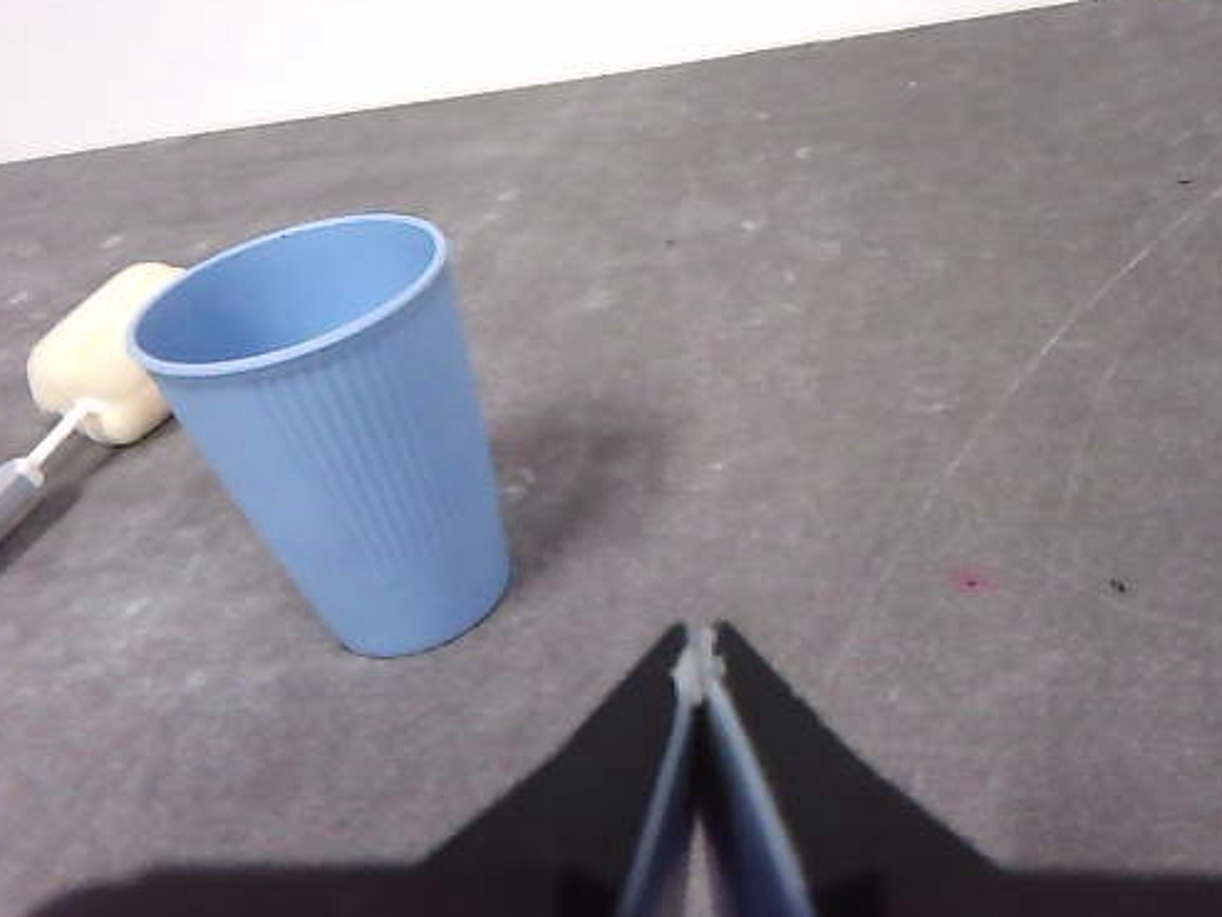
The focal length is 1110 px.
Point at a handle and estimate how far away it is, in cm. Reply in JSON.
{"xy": [13, 487], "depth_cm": 41.0}
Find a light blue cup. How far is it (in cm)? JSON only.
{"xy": [303, 353], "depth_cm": 25.4}
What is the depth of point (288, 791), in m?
0.286
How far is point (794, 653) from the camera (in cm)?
29.0
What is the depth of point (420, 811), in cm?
27.2
